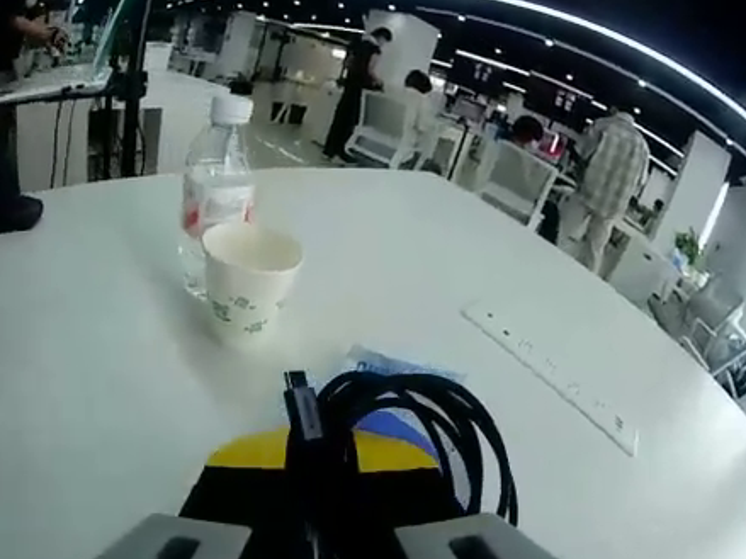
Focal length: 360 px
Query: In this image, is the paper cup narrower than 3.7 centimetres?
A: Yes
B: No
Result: B
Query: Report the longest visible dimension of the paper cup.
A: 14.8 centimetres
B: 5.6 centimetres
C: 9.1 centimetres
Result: C
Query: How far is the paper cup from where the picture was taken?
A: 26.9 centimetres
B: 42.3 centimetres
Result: A
